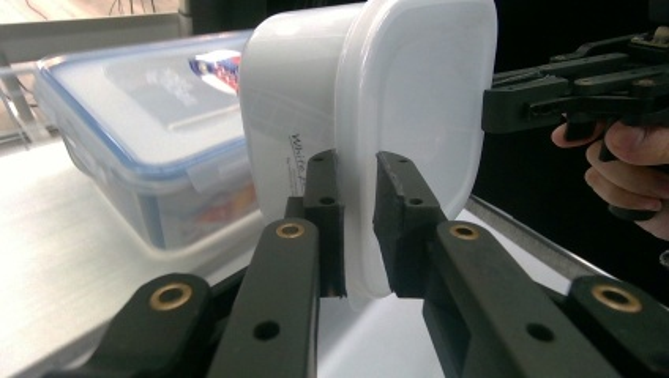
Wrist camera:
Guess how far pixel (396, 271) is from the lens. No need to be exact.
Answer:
About 9 cm.
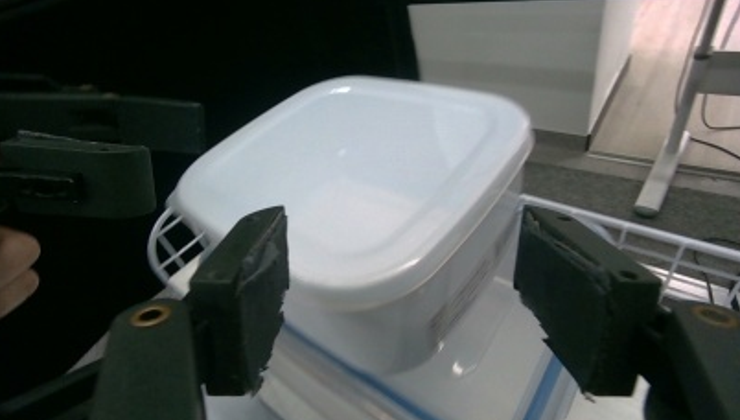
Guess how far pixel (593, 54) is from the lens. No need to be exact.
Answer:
About 141 cm.
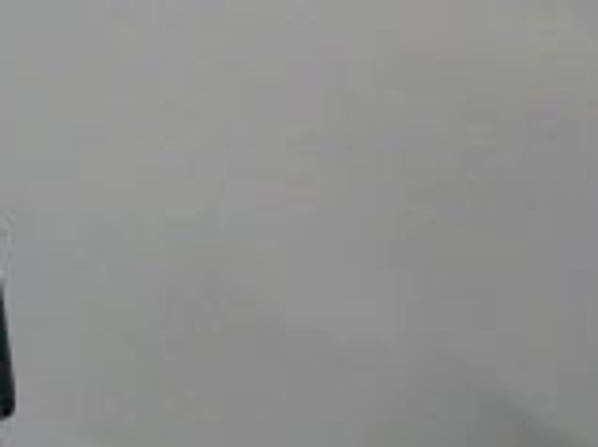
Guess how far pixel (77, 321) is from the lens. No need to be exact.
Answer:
About 17 cm.
